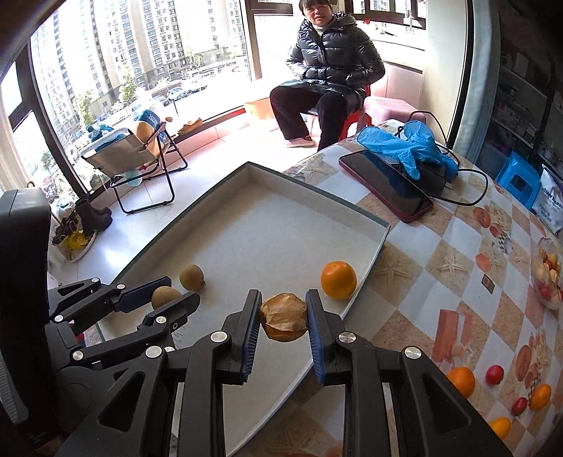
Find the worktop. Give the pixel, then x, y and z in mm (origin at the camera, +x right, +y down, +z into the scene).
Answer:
(457, 267), at (220, 34, 208)

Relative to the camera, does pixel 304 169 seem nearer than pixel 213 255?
No

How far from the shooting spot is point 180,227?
24.6 cm

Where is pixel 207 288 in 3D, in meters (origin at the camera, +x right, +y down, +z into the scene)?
(-0.081, 0.051, 0.217)

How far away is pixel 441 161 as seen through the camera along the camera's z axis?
273 millimetres

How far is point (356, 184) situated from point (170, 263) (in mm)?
283

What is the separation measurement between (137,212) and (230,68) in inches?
60.75

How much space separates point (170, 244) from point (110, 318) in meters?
0.129

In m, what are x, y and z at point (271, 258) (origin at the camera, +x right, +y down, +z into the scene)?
(-0.013, 0.020, 0.236)

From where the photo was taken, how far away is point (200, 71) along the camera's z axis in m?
1.423

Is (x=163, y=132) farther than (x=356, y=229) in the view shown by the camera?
Yes

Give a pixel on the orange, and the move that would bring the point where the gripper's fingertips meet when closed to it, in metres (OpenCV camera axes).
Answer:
(339, 280), offset (0.047, -0.002, 0.054)

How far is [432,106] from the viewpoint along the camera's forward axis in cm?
94.7

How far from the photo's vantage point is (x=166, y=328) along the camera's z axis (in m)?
0.111

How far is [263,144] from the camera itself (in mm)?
1521

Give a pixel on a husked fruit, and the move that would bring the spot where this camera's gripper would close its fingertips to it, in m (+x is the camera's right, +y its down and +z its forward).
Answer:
[284,317], offset (-0.001, 0.004, -0.021)

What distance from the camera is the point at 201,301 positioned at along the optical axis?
20.8cm

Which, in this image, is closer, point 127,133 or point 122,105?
point 127,133

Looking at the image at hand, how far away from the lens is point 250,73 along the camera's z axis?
1525 mm

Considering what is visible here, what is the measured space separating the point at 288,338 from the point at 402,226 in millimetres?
227
